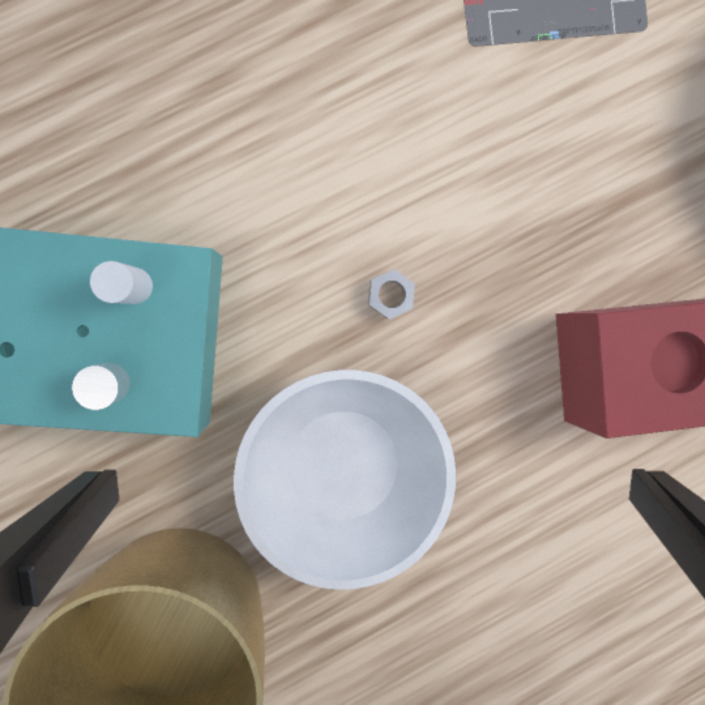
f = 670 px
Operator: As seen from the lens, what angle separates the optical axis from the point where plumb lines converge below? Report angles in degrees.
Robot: 5°
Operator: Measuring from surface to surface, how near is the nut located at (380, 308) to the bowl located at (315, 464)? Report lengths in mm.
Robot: 31 mm
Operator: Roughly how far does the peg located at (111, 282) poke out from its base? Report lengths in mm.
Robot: 30 mm
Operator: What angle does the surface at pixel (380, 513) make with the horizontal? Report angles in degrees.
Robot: 48°
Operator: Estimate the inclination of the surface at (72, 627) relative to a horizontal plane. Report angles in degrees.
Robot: 85°
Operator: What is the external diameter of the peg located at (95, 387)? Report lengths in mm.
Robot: 16 mm
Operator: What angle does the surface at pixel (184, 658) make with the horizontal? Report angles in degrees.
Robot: 0°
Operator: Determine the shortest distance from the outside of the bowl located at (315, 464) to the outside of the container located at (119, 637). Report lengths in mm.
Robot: 13 mm
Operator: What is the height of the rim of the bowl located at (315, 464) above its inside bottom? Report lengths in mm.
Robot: 27 mm
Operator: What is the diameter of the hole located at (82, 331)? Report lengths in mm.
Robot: 5 mm
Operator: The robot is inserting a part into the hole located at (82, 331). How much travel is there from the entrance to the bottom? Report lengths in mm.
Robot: 3 mm
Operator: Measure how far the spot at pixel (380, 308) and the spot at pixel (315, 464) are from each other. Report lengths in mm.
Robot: 75 mm
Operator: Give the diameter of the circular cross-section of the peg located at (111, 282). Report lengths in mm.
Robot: 14 mm
